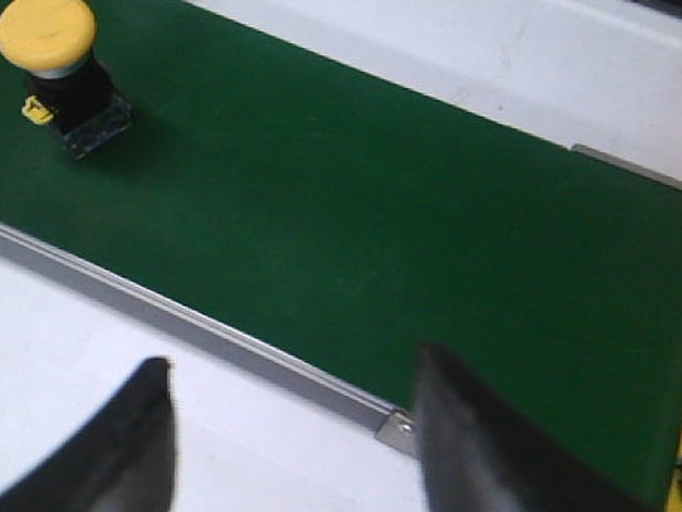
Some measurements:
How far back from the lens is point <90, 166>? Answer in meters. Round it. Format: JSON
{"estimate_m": 0.34}
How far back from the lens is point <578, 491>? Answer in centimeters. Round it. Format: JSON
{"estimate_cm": 8}
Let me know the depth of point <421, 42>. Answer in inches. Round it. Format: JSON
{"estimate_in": 18}
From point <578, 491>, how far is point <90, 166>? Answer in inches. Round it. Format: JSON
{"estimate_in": 12}
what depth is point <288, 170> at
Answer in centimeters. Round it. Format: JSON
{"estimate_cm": 34}
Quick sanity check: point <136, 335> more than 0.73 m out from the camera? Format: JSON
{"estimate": false}
